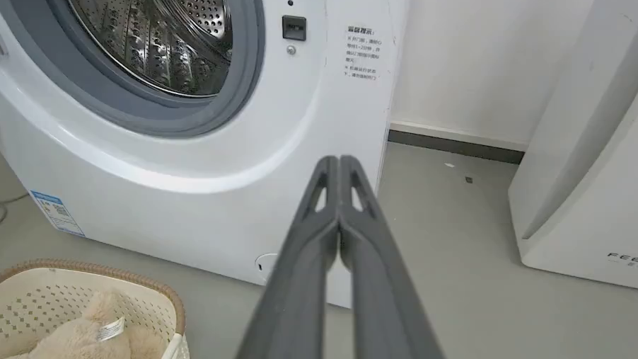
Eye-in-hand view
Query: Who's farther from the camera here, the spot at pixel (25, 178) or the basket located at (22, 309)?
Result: That's the spot at pixel (25, 178).
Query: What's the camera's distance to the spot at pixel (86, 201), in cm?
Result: That's 59.7 cm.
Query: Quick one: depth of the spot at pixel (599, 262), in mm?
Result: Looks like 607 mm.
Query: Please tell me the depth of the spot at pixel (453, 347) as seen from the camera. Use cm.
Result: 58.2 cm from the camera.
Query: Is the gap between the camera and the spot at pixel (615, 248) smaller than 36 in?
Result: Yes.
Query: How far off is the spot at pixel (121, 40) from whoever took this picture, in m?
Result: The spot at pixel (121, 40) sits about 0.642 m away.
